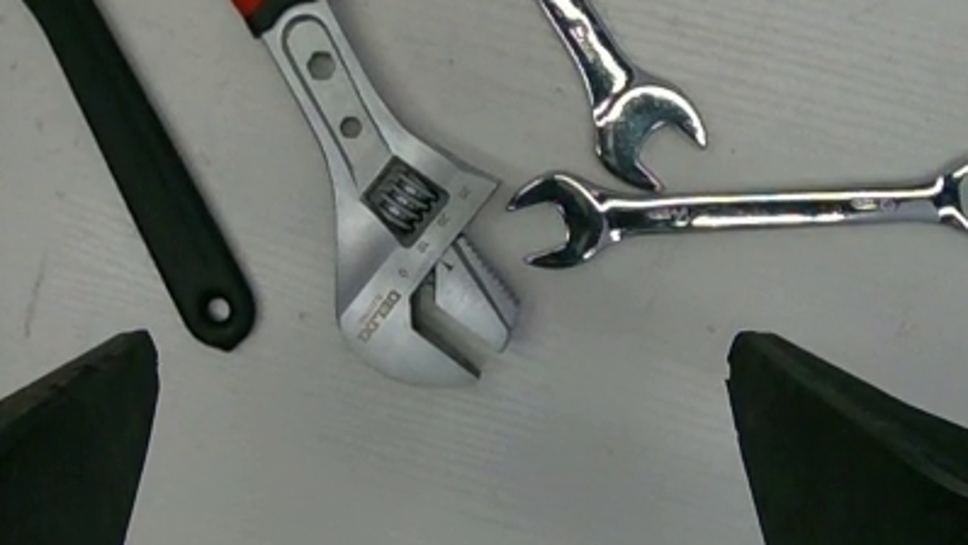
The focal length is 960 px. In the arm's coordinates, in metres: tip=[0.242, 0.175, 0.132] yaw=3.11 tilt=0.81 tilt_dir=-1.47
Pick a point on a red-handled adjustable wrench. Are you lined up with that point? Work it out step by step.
Red-handled adjustable wrench: at (414, 285)
Going straight down, the gripper lands at: (506, 265)
Error right in the image ≈ -0.026 m
Error up in the image ≈ -0.005 m
Image right, in the arm's axes = (cos(yaw), sin(yaw)) = (cos(3.11), sin(3.11)) = (-1.000, 0.032)
Image up, in the arm's axes = (-sin(yaw), cos(yaw)) = (-0.032, -1.000)
Move = error right × image right + error up × image up = -0.026 × (-1.000, 0.032) + (-0.005) × (-0.032, -1.000) = (0.026, 0.004) m
Target = tip + move = (0.242, 0.175) + (0.026, 0.004) = (0.268, 0.179) m
Length of the move = √(0.026² + 0.004²) = 0.026 m
Lined up (within 0.02 m)? 0.026 ≥ 0.02, so no
